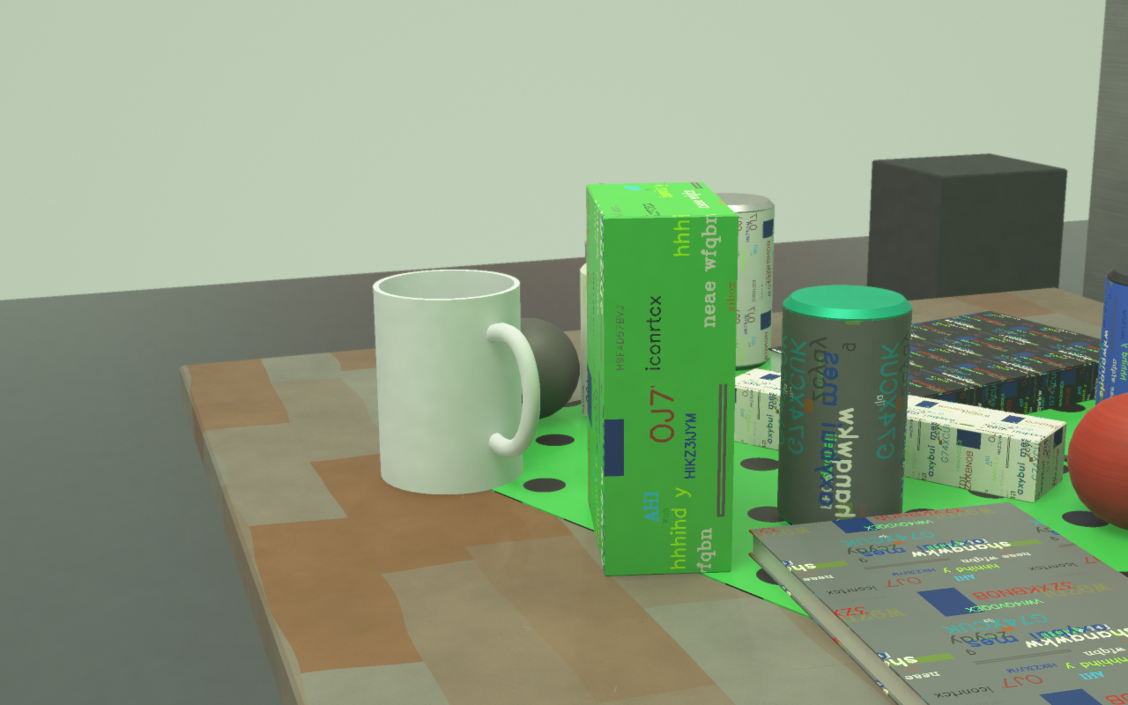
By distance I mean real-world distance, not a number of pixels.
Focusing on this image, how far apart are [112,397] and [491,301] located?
3.256 m

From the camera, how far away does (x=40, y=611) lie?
2.612m

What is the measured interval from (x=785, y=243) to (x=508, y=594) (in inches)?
206.95

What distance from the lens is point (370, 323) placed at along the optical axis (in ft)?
15.249

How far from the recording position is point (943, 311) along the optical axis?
1.289m

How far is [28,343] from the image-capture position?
4.450 metres

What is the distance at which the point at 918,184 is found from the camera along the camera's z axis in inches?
135.67

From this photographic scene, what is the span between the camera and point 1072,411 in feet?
3.288

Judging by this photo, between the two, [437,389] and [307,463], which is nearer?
[437,389]

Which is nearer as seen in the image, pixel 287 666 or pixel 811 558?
pixel 287 666

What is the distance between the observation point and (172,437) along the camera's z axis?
3.557 m

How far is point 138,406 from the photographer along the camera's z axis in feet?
12.487

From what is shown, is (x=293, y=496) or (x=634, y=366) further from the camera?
(x=293, y=496)

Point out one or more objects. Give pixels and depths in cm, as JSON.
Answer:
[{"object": "mug", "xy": [453, 381], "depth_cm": 84.1}]

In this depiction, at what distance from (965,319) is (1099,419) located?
1.210 ft

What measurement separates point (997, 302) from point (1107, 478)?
572 mm

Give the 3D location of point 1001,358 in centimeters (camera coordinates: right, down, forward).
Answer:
(29.8, 0.4, 103.2)

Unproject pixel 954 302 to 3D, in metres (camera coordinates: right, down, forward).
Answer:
(0.341, -0.043, 1.321)
